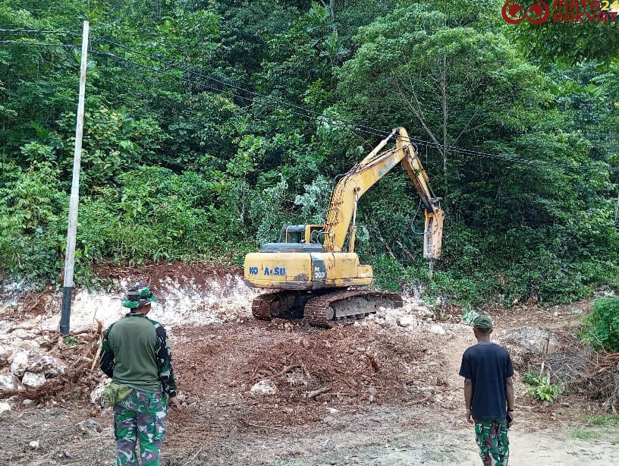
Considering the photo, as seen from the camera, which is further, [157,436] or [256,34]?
[256,34]

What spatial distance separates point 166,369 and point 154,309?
8.96 meters

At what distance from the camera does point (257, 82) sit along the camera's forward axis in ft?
77.5

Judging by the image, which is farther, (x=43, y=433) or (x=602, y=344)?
(x=602, y=344)

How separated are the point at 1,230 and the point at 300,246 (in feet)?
23.2

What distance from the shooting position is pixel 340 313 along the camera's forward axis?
11812mm

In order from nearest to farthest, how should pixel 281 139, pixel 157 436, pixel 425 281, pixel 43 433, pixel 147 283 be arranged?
1. pixel 157 436
2. pixel 43 433
3. pixel 147 283
4. pixel 425 281
5. pixel 281 139

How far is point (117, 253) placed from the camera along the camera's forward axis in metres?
14.2

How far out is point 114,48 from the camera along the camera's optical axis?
2111 centimetres

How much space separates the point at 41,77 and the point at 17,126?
6.04 ft

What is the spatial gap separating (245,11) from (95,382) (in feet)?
68.4

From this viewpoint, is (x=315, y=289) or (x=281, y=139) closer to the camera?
(x=315, y=289)

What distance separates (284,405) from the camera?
7.16 m

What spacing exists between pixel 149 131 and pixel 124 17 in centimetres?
1007

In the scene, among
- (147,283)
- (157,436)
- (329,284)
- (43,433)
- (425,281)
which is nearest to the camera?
(157,436)

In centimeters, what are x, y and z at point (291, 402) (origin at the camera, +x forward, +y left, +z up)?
(729, 24, -227)

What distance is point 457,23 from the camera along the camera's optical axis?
18078mm

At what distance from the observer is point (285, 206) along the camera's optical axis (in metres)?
19.3

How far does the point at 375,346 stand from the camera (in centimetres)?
960

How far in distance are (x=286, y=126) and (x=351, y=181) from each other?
10.3 m

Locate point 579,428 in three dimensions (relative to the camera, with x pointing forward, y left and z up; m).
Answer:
(6.30, -3.12, -2.26)

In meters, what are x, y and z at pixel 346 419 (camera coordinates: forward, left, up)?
(6.71, -0.45, -2.30)

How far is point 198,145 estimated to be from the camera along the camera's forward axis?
22297mm
